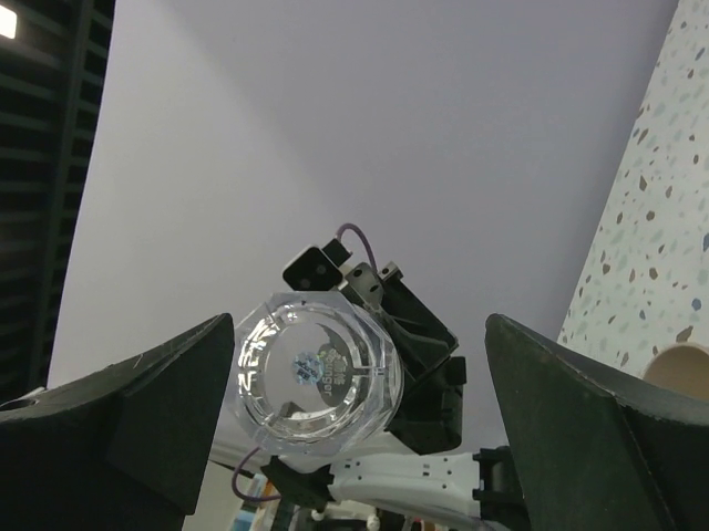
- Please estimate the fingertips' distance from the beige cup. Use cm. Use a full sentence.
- The beige cup sits 30.7 cm from the gripper's fingertips.
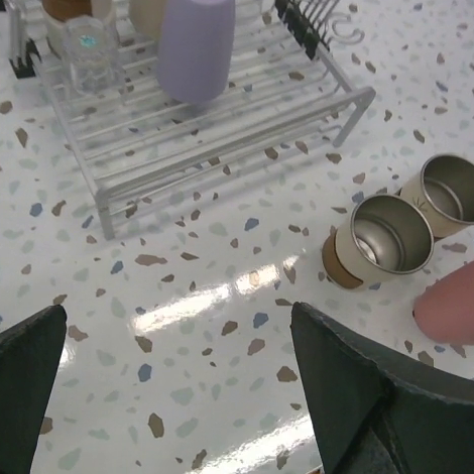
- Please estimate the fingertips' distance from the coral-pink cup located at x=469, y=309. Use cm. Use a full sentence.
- The coral-pink cup located at x=469, y=309 sits 29.2 cm from the gripper's fingertips.
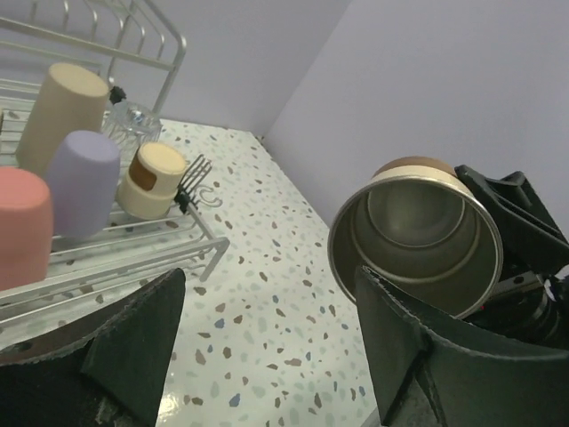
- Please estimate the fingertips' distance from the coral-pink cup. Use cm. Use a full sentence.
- The coral-pink cup sits 23.4 cm from the gripper's fingertips.
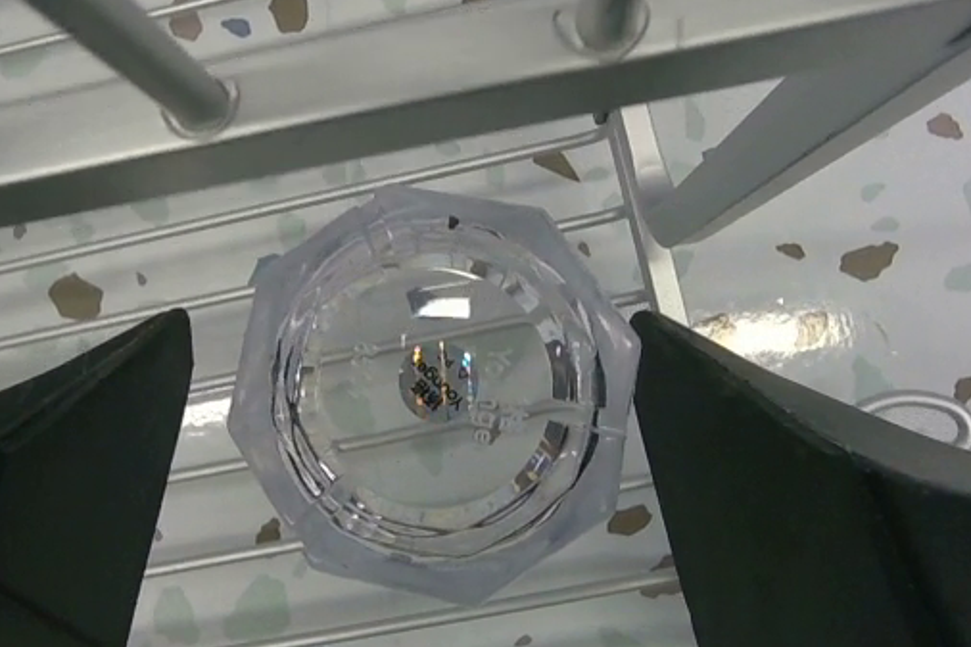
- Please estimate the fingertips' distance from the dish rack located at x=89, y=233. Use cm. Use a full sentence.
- The dish rack sits 17.0 cm from the gripper's fingertips.
